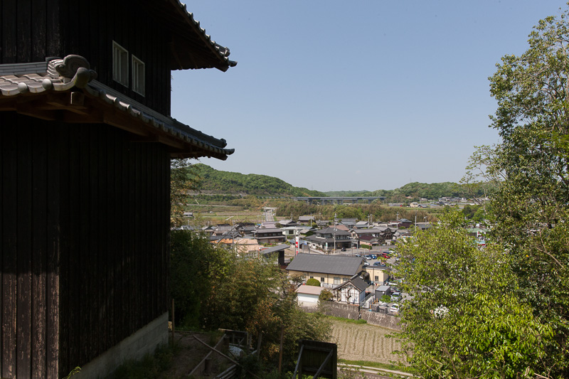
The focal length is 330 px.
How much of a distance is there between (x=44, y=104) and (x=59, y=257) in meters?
1.58

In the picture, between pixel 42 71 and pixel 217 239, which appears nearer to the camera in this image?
pixel 42 71

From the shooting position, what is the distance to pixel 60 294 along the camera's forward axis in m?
3.45

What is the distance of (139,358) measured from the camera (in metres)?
5.12

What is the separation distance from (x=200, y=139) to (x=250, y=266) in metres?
8.09

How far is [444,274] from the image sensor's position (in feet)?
27.6

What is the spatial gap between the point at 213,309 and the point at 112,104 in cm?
970

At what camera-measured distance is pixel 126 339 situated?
4.79m

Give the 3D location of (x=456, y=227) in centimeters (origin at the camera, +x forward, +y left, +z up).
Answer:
(948, -494, -110)

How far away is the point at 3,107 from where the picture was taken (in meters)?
2.89

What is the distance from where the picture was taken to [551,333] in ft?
20.4

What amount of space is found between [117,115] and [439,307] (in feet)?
27.2

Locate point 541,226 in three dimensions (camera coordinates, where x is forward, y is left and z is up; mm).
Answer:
(9219, -7180, -1033)

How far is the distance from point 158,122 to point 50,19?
61.1 inches

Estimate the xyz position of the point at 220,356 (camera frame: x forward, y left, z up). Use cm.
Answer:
(655, 126, -331)

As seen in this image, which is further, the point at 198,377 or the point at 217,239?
the point at 217,239

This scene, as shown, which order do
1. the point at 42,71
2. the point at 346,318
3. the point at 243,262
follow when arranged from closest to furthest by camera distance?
the point at 42,71, the point at 243,262, the point at 346,318

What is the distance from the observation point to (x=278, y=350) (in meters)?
11.9

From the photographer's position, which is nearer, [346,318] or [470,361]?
[470,361]

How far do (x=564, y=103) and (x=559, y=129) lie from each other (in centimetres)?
121

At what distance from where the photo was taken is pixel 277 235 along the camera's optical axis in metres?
59.2

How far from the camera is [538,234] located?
9.02 metres

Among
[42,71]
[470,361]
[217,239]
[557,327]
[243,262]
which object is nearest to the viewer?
[42,71]
